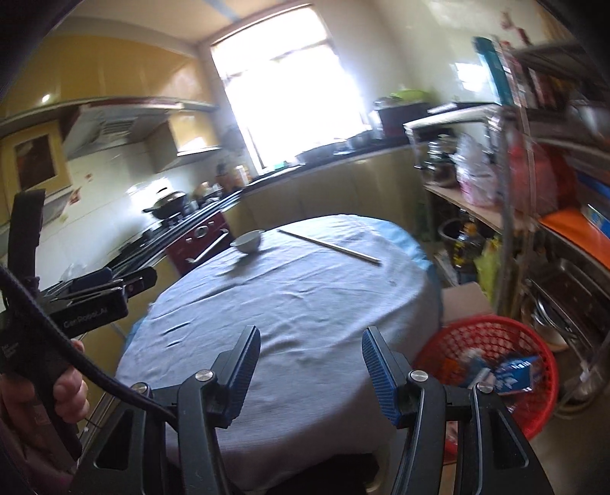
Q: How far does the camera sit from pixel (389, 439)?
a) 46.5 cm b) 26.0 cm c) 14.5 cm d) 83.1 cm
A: b)
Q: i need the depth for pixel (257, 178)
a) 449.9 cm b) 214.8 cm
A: b)
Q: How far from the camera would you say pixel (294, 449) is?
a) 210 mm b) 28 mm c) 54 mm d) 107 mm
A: a)
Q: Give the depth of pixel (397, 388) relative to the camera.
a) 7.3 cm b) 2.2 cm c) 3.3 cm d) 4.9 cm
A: a)
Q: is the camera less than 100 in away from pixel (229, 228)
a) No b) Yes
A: b)
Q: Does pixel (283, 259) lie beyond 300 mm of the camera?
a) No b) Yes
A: b)
